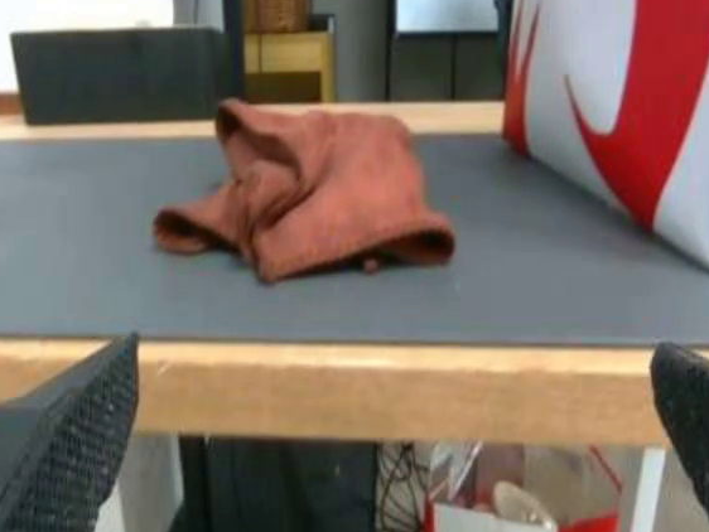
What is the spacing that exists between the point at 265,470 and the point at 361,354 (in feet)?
3.928

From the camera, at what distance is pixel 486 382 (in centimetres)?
19.8

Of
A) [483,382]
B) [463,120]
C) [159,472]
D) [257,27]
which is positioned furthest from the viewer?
[257,27]

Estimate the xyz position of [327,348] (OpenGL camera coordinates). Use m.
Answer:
(-0.009, -0.021, -0.208)

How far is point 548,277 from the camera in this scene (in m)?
0.256

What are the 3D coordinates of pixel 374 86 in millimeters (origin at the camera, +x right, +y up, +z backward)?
(84, 588, -2749)

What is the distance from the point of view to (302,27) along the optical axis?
2.433 m

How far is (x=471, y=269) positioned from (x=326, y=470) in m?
1.122

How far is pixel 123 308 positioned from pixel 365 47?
2.582m

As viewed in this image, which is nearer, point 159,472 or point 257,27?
point 159,472

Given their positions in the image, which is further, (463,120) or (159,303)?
(463,120)

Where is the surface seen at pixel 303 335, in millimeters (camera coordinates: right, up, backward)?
(-18, -18, -211)

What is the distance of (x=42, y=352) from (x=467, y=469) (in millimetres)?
940

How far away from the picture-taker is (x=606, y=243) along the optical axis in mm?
293

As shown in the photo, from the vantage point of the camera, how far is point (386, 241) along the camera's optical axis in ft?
0.855

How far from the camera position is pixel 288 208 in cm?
28.7

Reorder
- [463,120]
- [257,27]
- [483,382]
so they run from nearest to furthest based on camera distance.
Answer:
[483,382] < [463,120] < [257,27]

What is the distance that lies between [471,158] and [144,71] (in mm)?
403

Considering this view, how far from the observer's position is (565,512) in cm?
107.0

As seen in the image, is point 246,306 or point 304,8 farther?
point 304,8

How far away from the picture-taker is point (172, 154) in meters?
0.506

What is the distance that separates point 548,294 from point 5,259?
0.241 m

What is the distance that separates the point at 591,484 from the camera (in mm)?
1028
